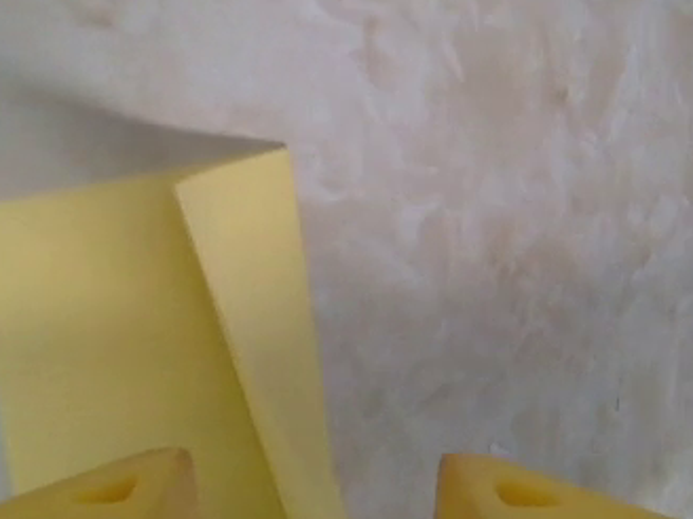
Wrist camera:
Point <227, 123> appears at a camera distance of 21.9 cm.
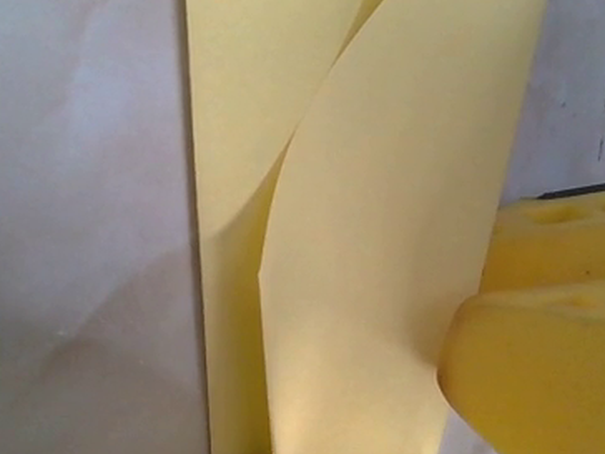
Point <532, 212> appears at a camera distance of 12.8 cm.
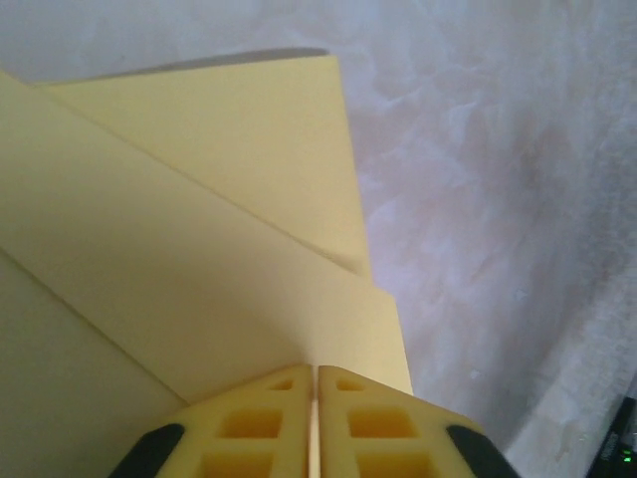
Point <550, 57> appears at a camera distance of 19.2 cm.
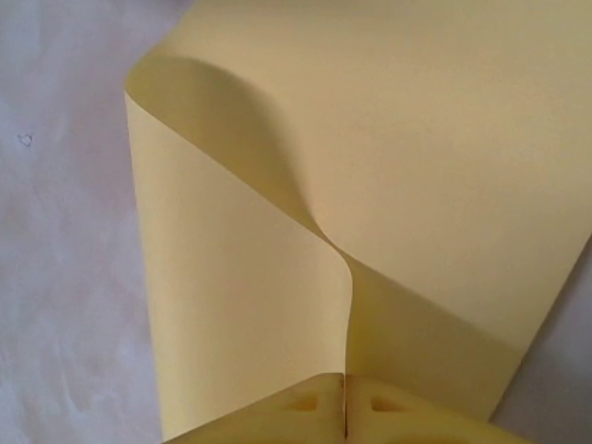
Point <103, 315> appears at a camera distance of 14.0 cm.
